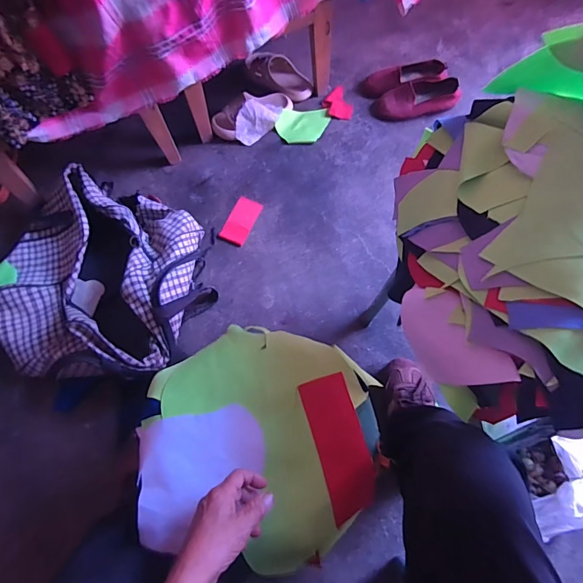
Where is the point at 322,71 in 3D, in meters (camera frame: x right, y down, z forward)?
(0.078, -0.553, 1.025)

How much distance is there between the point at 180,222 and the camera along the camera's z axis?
0.893m

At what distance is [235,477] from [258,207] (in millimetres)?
671

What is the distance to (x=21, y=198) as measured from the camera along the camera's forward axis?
2.809 feet

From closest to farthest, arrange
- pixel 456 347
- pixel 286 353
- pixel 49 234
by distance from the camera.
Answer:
1. pixel 456 347
2. pixel 286 353
3. pixel 49 234

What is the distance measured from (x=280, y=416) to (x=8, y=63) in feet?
2.275

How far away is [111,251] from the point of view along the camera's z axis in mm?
900

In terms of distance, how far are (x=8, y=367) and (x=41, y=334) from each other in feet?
0.266

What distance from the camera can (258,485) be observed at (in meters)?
0.471

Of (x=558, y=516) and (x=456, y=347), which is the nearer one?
(x=456, y=347)

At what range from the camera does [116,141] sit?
3.505ft

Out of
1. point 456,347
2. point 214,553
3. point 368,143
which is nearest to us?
point 214,553

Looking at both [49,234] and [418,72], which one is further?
[418,72]

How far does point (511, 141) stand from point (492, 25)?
1019mm

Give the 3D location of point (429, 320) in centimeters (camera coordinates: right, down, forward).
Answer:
(15.0, 3.1, 44.1)

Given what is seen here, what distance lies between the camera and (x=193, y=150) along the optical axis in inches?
41.62

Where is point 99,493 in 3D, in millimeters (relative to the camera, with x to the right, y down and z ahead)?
(-355, 373, 752)

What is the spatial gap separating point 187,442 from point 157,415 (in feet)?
0.174

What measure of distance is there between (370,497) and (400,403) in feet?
0.796

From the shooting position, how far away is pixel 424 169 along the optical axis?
20.43 inches

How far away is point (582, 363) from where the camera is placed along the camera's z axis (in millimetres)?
371

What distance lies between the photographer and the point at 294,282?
35.91 inches

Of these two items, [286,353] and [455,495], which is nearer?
[455,495]
